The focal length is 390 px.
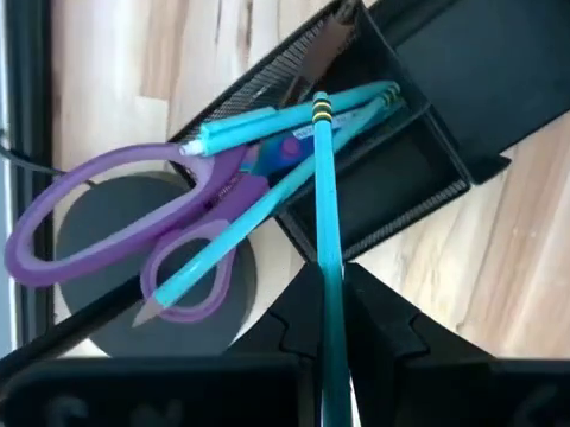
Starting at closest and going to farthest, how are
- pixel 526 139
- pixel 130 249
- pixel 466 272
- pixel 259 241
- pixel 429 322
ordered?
pixel 429 322, pixel 130 249, pixel 526 139, pixel 466 272, pixel 259 241

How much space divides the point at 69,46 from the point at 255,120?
197 millimetres

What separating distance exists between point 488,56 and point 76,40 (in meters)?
0.27

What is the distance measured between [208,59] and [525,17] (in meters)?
0.19

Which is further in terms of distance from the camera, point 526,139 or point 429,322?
point 526,139

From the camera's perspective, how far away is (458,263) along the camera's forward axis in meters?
0.25

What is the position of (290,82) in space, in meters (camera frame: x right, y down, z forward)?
(0.003, -0.060, 0.178)

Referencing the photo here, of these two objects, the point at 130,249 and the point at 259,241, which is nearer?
the point at 130,249

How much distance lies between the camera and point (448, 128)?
22.8 centimetres

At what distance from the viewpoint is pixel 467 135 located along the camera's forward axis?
227 millimetres

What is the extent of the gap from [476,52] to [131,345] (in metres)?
0.30

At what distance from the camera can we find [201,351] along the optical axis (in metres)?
0.28

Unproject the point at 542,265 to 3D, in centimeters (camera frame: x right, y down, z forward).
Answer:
(16.3, 3.3, 23.5)

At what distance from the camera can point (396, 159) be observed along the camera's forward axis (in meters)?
0.24

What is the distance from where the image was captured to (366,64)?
223 mm

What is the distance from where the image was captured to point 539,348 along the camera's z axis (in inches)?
9.72

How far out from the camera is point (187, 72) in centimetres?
26.1

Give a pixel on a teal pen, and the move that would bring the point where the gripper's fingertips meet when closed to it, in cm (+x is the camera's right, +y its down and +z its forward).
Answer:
[327,225], offset (-0.3, -1.7, -0.2)
